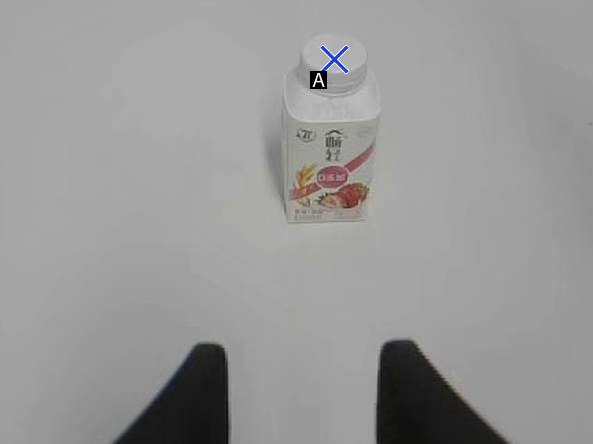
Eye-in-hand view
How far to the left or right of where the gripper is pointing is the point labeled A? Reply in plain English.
My estimate is 0.8 in to the right.
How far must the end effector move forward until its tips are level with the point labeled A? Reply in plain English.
10.5 in forward.
